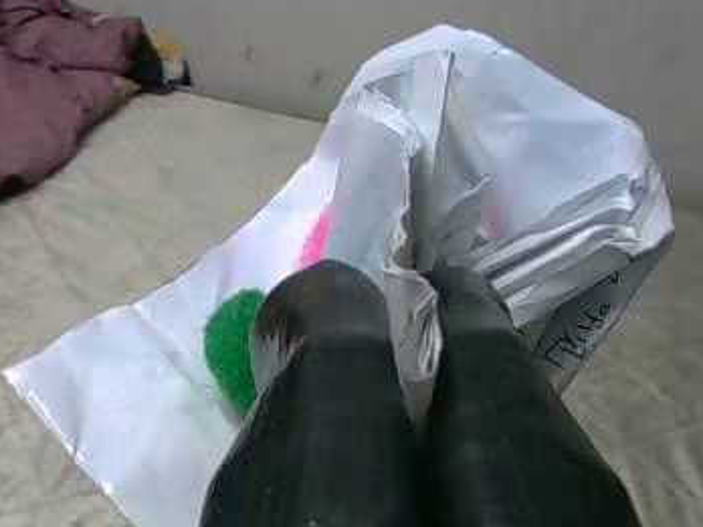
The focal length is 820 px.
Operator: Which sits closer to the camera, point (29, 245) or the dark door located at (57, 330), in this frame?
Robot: This image doesn't seem to have a dark door in it.
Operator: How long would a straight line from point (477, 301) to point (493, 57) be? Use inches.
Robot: Close to 1.8 inches.
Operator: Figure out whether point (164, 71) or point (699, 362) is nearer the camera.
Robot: point (699, 362)
